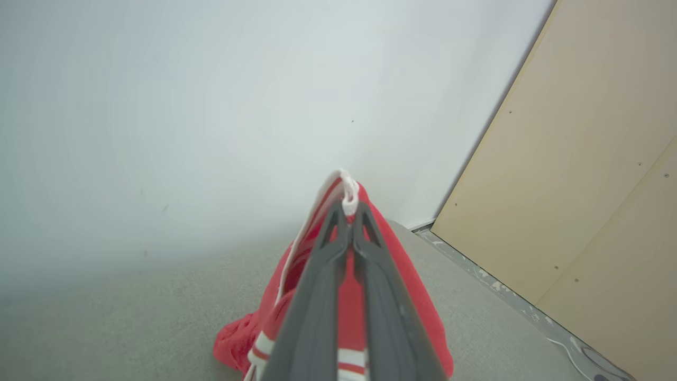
how much deeper in the frame is the surface at x=232, y=87 than the surface at x=123, y=56
A: 107 millimeters
B: 225 millimeters
A: 107 millimeters

From where the camera stands, is the surface at x=481, y=112 or the surface at x=596, y=127 closer?
A: the surface at x=481, y=112
B: the surface at x=596, y=127
B: the surface at x=596, y=127

I want to know how far the surface at x=596, y=19 is from the camera.
A: 1406 millimeters
B: 779 millimeters
B: 779 millimeters

What's the distance to the surface at x=244, y=175 from the camera position?
A: 156 millimeters
B: 512 millimeters
C: 345 millimeters
D: 232 millimeters
B: 512 millimeters

Find the depth of the surface at x=602, y=80.
A: 794 millimeters
B: 1143 millimeters
C: 1645 millimeters
A: 794 millimeters

Determine the distance from the surface at x=244, y=175 to the surface at x=596, y=127.
A: 588 millimeters
B: 308 millimeters
C: 1122 millimeters
C: 1122 millimeters

